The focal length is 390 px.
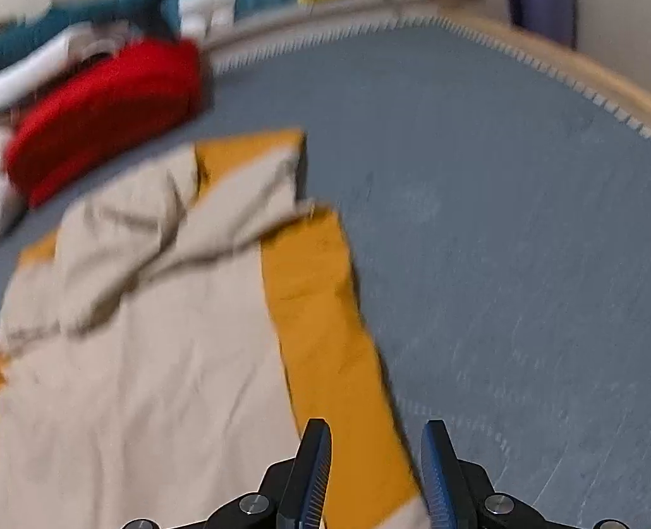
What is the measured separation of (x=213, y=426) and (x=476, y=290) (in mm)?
241

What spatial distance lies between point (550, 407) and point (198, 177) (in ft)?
1.815

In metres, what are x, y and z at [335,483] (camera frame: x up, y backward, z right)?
(-0.139, -0.221, 0.004)

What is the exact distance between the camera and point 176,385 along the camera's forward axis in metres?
0.302

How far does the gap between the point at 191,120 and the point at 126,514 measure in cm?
88.9

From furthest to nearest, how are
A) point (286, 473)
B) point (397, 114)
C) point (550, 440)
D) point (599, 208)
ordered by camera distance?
point (397, 114)
point (599, 208)
point (550, 440)
point (286, 473)

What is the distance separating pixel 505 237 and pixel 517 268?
44 millimetres

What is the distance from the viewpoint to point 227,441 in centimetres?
25.8

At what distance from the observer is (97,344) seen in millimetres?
385

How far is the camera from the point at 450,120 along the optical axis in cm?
55.4

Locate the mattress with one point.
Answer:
[561,245]

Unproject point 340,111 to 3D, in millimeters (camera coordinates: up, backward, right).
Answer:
(276, -665, 20)

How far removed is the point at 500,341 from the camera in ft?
0.897

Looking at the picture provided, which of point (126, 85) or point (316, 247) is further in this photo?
point (126, 85)

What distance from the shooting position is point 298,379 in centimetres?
28.3

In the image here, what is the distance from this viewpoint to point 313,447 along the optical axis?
101 millimetres

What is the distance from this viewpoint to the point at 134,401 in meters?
0.296

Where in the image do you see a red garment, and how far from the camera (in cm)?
[111, 107], 78.8 cm

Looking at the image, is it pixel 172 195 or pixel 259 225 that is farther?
pixel 172 195

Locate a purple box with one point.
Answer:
[541, 5]
